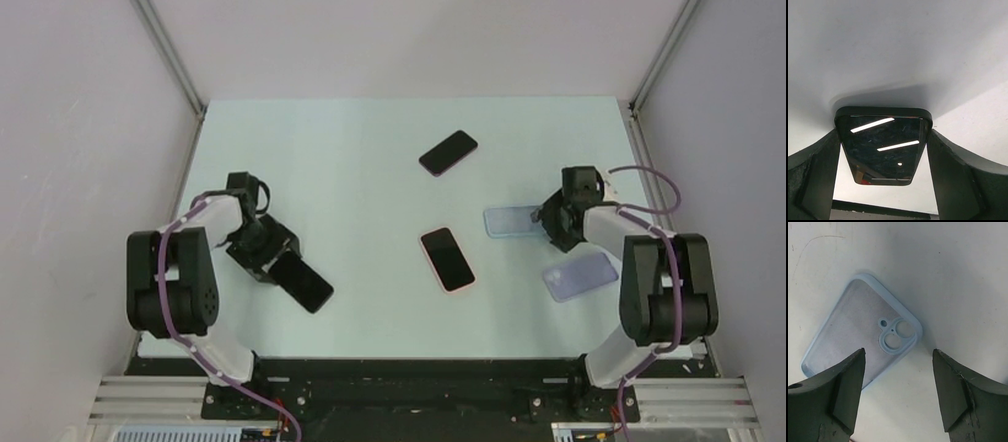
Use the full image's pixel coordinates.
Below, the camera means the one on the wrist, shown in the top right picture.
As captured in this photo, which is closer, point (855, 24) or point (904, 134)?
point (855, 24)

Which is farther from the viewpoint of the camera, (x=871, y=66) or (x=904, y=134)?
(x=904, y=134)

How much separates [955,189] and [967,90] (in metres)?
0.075

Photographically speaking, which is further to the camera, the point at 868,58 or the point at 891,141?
the point at 891,141

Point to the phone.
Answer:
[889, 158]

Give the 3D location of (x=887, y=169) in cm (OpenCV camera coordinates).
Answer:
(-1.0, 5.7, 17.1)

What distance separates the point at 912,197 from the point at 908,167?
0.212 m

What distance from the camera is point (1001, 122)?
18.2cm

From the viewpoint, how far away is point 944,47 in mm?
105

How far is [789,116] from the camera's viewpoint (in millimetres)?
122

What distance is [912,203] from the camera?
1.261ft

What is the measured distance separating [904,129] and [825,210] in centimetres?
7.1

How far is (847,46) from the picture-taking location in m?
0.092

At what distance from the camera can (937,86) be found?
128 mm

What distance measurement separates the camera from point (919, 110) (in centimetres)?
13.8

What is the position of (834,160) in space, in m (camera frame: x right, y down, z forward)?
(-0.044, 0.035, 0.121)

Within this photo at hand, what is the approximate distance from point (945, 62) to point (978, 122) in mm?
88

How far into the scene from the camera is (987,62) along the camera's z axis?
12.0 centimetres
